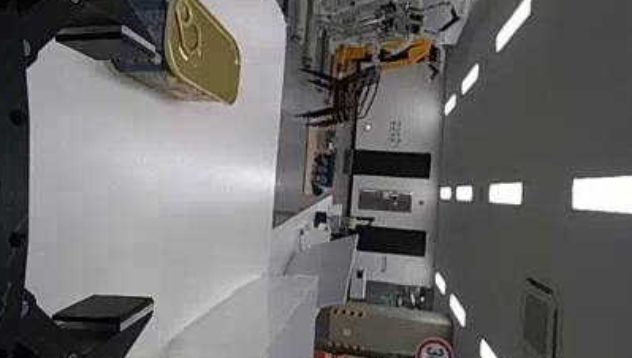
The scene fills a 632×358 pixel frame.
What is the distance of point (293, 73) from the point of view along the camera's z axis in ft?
12.939

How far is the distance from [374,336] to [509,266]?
13.945 feet

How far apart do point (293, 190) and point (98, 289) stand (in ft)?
13.131

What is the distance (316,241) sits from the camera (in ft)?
4.411

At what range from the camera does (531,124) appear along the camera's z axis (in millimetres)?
4253

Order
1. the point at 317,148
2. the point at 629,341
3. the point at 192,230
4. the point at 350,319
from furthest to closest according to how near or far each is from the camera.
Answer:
the point at 350,319 > the point at 317,148 > the point at 629,341 > the point at 192,230

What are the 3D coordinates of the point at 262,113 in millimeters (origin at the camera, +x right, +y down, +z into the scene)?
(-82, -100, 523)

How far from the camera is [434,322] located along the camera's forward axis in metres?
7.675

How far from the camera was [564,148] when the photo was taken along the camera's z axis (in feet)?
11.190

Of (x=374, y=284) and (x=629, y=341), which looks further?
(x=374, y=284)

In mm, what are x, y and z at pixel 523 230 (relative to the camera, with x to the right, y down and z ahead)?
(2583, 642, 4230)

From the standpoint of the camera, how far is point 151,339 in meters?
0.311

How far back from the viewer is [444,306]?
8.796m

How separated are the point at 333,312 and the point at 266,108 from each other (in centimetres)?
831.3

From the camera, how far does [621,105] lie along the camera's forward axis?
2612 mm

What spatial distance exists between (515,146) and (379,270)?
6802 millimetres

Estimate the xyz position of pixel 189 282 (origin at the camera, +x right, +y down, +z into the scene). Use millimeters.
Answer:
(-133, 109, 360)

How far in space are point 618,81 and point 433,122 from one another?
7.851m

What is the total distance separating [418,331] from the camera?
7.671 metres

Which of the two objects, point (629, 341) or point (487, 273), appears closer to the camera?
point (629, 341)

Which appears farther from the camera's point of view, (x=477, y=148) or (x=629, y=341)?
(x=477, y=148)

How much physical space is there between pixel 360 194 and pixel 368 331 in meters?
4.243

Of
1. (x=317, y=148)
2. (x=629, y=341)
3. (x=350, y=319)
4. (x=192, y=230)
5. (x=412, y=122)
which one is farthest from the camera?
(x=412, y=122)
